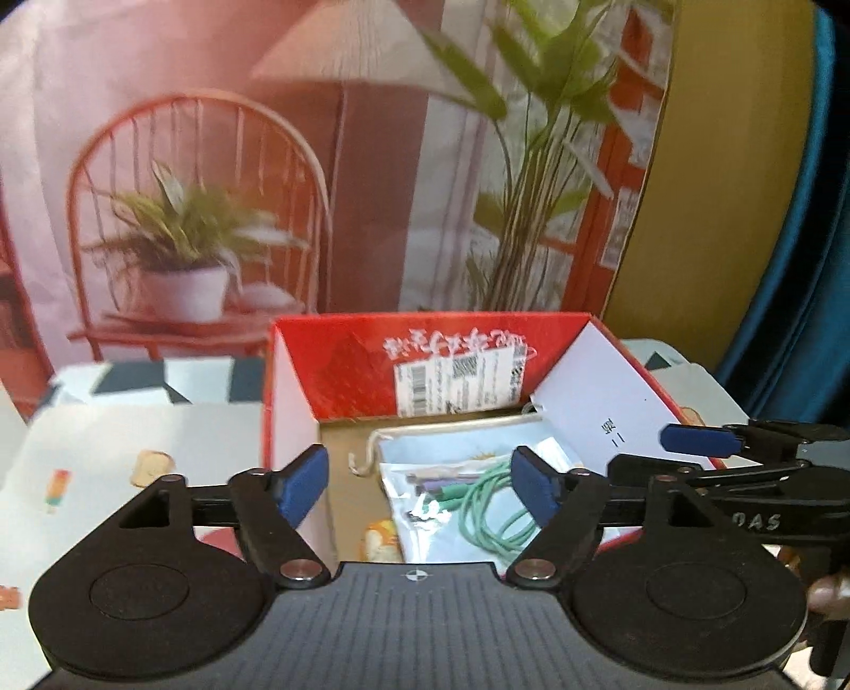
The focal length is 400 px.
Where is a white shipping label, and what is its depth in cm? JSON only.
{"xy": [485, 379], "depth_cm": 37.9}
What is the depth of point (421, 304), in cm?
61.5
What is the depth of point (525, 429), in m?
0.376
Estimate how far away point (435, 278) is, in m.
0.592
